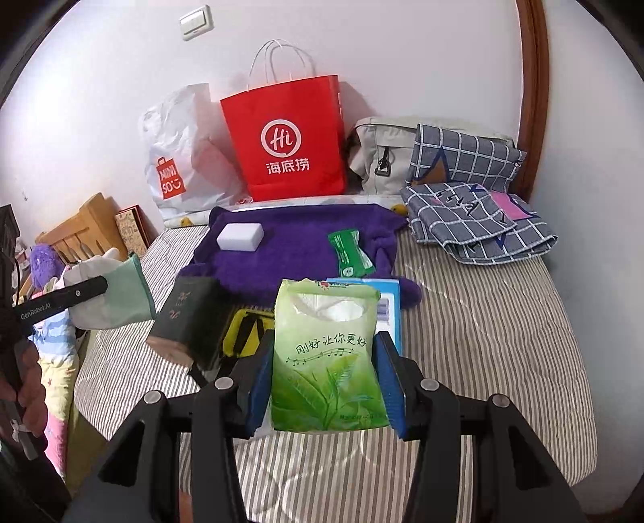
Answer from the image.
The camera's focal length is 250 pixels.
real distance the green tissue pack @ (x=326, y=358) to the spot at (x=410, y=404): 43 mm
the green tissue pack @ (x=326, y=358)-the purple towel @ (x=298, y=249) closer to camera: The green tissue pack
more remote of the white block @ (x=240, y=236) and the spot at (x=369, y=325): The white block @ (x=240, y=236)
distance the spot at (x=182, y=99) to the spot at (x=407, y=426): 613 mm
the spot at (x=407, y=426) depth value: 61 mm
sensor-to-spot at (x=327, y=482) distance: 188 mm
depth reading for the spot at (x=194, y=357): 266 mm
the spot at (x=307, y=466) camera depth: 203 mm
